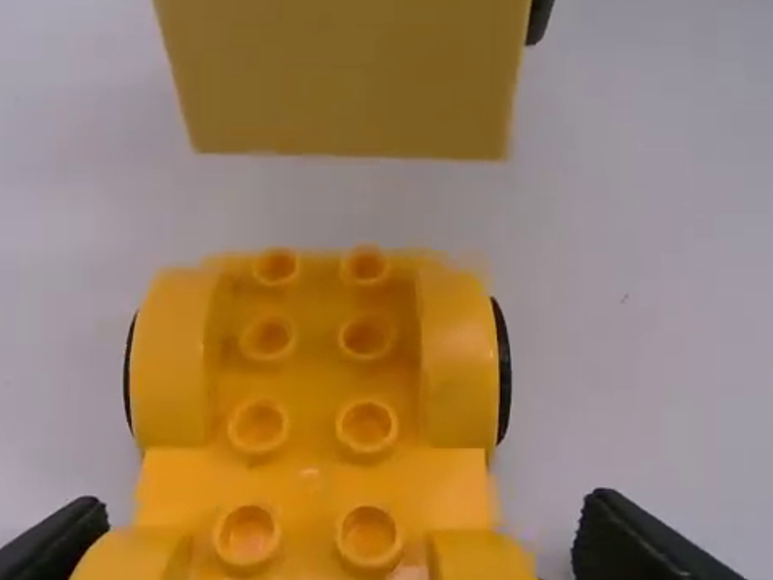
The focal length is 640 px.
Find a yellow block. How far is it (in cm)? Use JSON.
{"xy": [333, 28], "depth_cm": 6.0}
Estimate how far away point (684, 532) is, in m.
0.108
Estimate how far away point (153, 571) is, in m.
0.070
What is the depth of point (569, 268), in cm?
14.9
